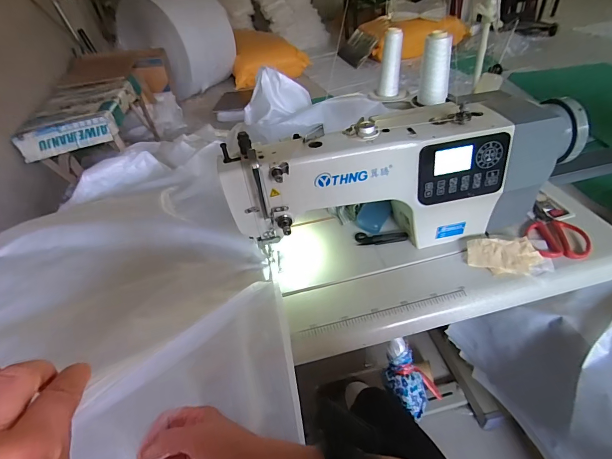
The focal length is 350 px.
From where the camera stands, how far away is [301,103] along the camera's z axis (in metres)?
1.527

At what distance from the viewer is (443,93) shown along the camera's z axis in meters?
0.897

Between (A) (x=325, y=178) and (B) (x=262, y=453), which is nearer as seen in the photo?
(B) (x=262, y=453)

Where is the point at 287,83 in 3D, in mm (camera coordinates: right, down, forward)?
(-78, -622, 1488)

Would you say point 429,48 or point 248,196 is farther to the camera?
point 429,48

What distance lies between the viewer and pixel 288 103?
4.972ft

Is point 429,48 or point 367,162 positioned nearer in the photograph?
point 367,162

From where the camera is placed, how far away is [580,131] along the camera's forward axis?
1.895ft

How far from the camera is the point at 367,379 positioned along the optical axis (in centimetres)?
109.3

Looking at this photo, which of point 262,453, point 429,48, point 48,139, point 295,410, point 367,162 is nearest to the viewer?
point 262,453

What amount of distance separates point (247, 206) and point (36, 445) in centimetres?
38.8

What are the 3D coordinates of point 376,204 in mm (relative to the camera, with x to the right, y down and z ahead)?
(147, -52, 722)

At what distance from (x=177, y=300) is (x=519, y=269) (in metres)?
0.583

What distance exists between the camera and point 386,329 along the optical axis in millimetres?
563

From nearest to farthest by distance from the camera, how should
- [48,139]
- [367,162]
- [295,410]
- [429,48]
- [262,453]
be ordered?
[262,453] → [295,410] → [367,162] → [429,48] → [48,139]

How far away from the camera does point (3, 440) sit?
0.618ft

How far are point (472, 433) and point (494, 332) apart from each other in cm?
41.2

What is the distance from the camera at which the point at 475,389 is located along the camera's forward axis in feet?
3.604

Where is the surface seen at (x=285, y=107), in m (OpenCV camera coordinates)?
(-0.086, -0.531, 1.519)

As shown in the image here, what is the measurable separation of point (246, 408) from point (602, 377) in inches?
26.28

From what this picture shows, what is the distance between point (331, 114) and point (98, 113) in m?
1.440

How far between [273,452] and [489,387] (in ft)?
2.912

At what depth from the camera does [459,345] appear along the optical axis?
1012mm
